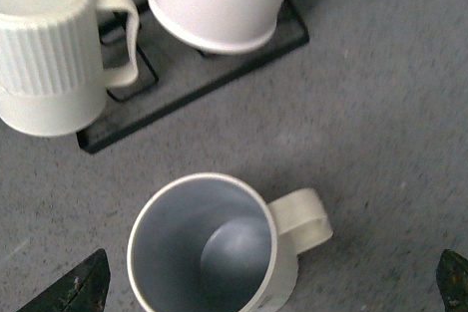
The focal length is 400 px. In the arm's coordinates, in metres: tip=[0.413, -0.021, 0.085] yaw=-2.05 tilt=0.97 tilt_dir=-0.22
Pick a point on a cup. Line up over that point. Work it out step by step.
Cup: pixel (29, 8)
Going straight down, the gripper lands at: (340, 307)
Error right in the image ≈ -0.146 m
Error up in the image ≈ 0.156 m
Image right, in the arm's axes = (cos(yaw), sin(yaw)) = (cos(-2.05), sin(-2.05)) = (-0.461, -0.887)
Image up, in the arm's axes = (-sin(yaw), cos(yaw)) = (0.887, -0.461)
Move = error right · image right + error up · image up = -0.146 · (-0.461, -0.887) + 0.156 · (0.887, -0.461) = (0.206, 0.058) m
Goal = tip + move = (0.413, -0.021) + (0.206, 0.058) = (0.619, 0.037) m
Distance to move = √(0.206² + 0.058²) = 0.214 m
Already lined up (within 0.02 m)? 0.214 ≥ 0.02, so no
